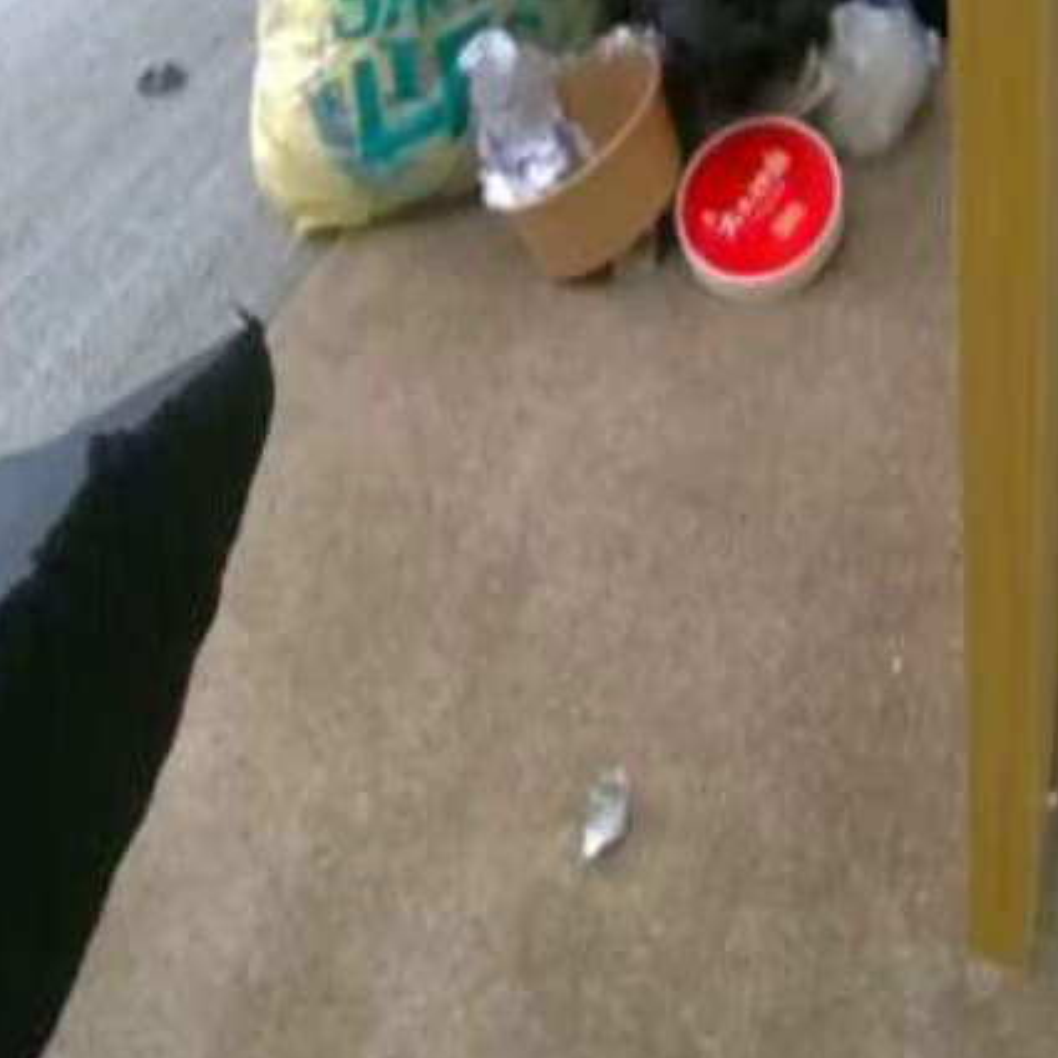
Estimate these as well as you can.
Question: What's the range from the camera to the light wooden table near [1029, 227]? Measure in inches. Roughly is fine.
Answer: I'd say 14 in.

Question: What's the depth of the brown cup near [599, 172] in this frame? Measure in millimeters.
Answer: The depth is 820 mm.

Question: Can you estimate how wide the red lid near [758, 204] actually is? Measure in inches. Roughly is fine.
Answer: Looks like 5 in.

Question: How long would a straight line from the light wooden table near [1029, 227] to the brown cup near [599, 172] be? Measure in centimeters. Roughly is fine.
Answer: About 50 cm.

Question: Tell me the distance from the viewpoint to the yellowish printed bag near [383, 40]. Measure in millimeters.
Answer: The camera is 895 mm from the yellowish printed bag near [383, 40].

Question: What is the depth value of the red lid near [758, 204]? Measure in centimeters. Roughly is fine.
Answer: The red lid near [758, 204] sits about 83 cm away.

